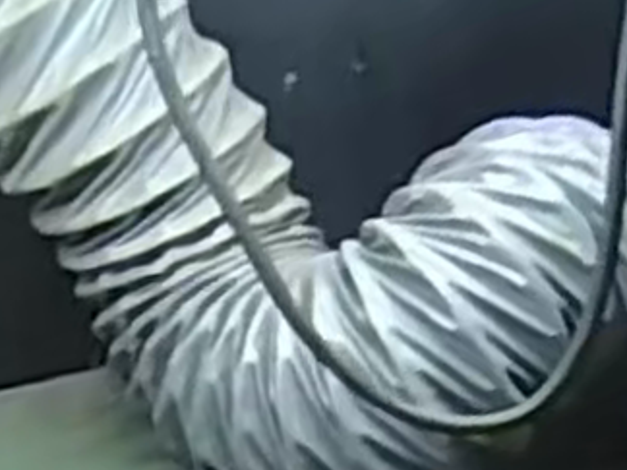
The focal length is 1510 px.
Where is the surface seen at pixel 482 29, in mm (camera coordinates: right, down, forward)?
(82, -99, 740)

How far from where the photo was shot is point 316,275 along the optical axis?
585mm

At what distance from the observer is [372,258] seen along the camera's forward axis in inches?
22.54

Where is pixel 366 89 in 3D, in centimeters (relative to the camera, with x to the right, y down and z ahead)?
(2.6, -7.0, 73.6)

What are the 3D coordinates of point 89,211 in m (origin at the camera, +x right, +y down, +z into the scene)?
(-0.089, -0.009, 0.606)

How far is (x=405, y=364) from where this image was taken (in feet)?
1.81

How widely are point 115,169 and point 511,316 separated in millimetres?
168

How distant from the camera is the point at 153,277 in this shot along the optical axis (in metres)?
0.61

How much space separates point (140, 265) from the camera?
612mm

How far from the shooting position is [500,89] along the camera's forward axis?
756 mm

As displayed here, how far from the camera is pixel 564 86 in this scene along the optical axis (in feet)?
2.48

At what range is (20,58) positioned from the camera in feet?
1.90

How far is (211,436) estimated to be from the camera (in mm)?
593
